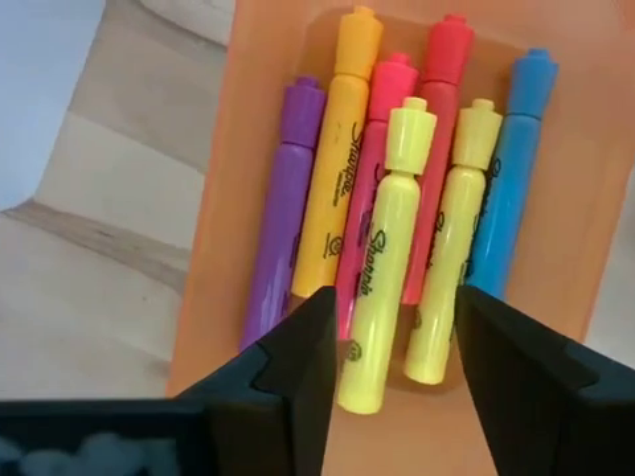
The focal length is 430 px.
(1) What's your best estimate of how long the cap at pixel (x=412, y=119) is (cm)? A rough figure will do. Don't use digits.
Solution: three centimetres
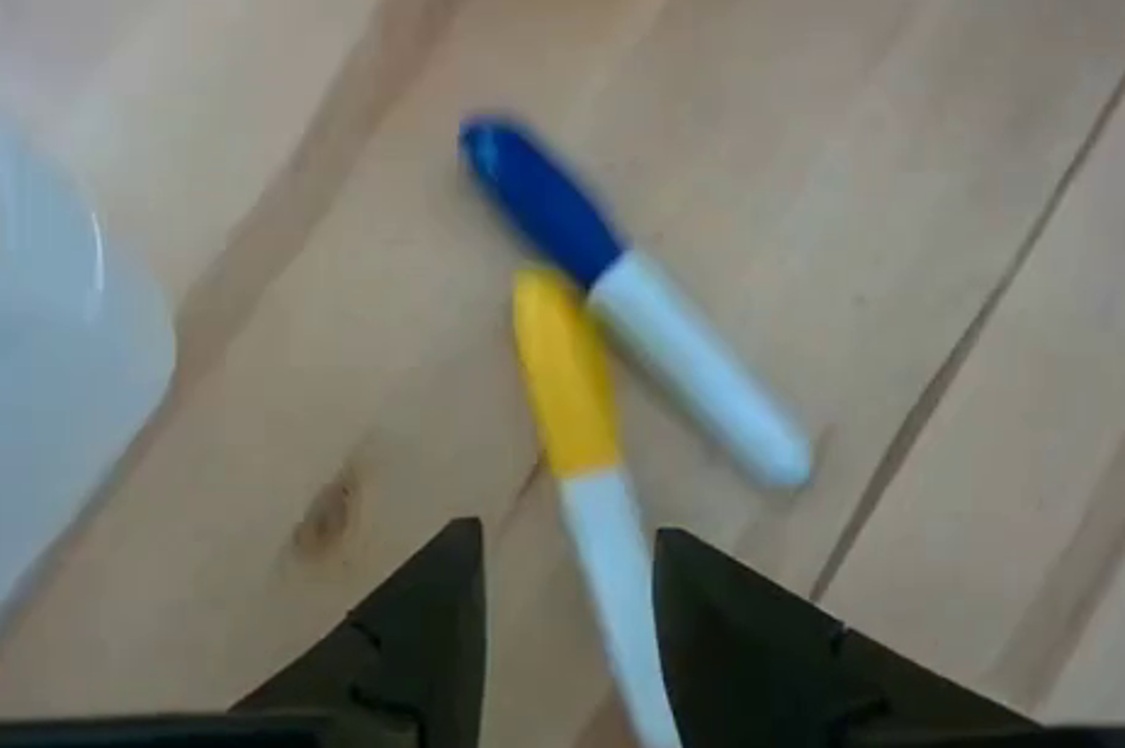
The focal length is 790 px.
(2) What's your best estimate of how long the marker at pixel (x=635, y=302) is (cm)? A rough figure will do. Don't use digits.
Solution: nine centimetres
